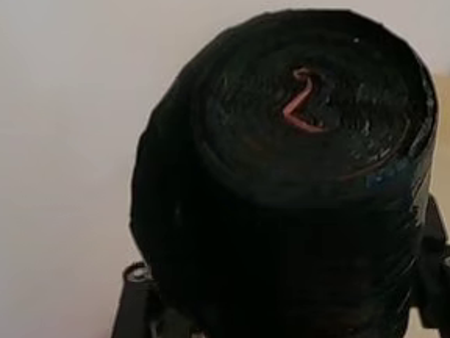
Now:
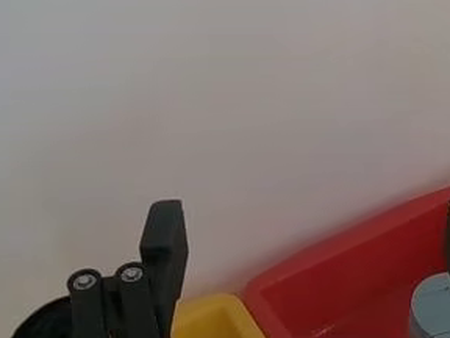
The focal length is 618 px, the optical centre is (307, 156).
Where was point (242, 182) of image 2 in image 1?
out of view
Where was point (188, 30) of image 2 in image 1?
out of view
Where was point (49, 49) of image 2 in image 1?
out of view
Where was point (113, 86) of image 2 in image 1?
out of view
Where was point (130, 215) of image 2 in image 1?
out of view
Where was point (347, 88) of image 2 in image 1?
out of view
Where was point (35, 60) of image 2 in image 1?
out of view
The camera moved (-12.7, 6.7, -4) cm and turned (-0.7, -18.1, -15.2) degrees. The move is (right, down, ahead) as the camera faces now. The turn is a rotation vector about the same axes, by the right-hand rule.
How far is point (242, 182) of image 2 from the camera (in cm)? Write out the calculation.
In image 1: out of view, so can't triangulate
Estimated depth ≈ 36.2 cm
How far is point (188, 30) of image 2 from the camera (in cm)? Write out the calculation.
In image 1: out of view, so can't triangulate
Estimated depth ≈ 29.7 cm
